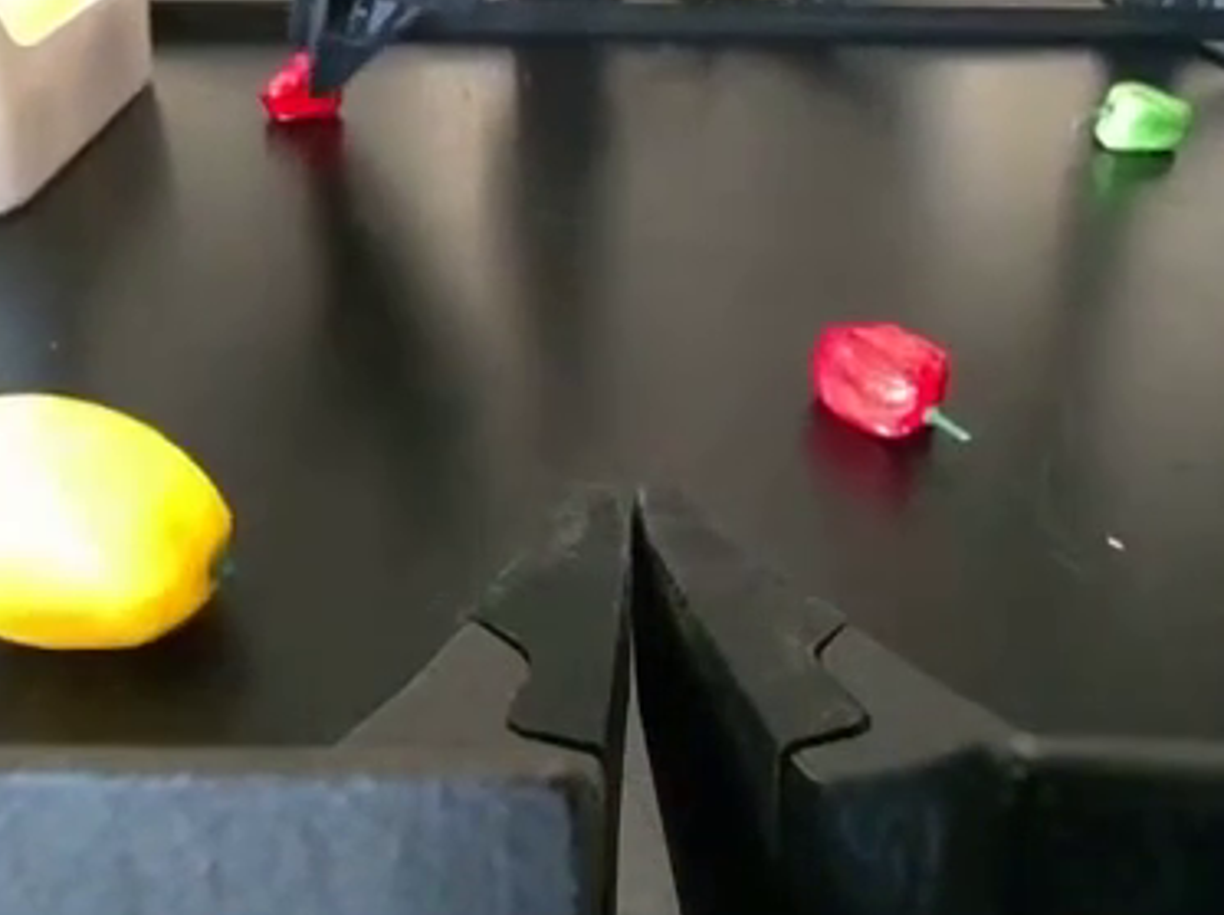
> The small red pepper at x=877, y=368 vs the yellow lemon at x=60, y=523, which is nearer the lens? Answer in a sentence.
Between the small red pepper at x=877, y=368 and the yellow lemon at x=60, y=523, the one closer to the camera is the yellow lemon.
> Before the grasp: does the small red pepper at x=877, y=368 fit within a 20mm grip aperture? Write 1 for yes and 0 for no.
0
